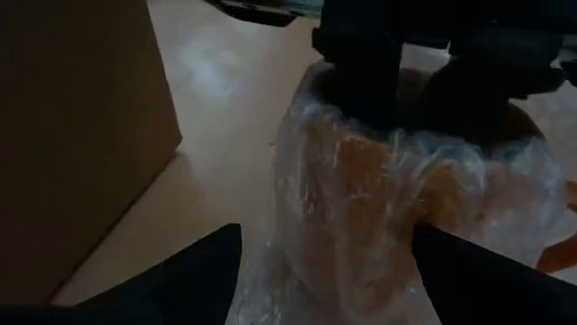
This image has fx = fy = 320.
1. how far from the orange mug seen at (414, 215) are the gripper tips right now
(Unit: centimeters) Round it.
Approximately 3 cm
